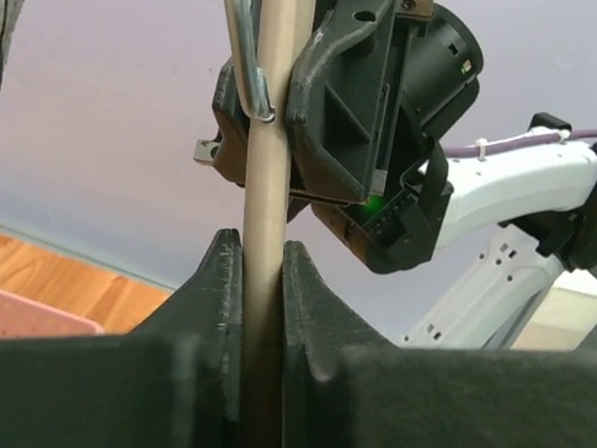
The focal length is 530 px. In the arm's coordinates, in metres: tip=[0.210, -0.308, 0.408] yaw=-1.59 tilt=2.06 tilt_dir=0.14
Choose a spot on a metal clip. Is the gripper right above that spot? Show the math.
Metal clip: at (254, 95)
Going straight down, the gripper lands at: (270, 249)
Gap right in the picture ≈ -0.017 m
Gap up in the picture ≈ 0.002 m
Picture right, in the arm's axes = (cos(yaw), sin(yaw)) = (cos(-1.59), sin(-1.59)) = (-0.019, -1.000)
Picture up, in the arm's axes = (-sin(yaw), cos(yaw)) = (1.000, -0.019)
Move = gap right × picture right + gap up × picture up = -0.017 × (-0.019, -1.000) + 0.002 × (1.000, -0.019) = (0.002, 0.017) m
New position = tip + move = (0.210, -0.308) + (0.002, 0.017) = (0.212, -0.291) m
Length of the move = √(0.002² + 0.017²) = 0.017 m
Lined up (within 0.02 m)? 0.017 < 0.02, so yes
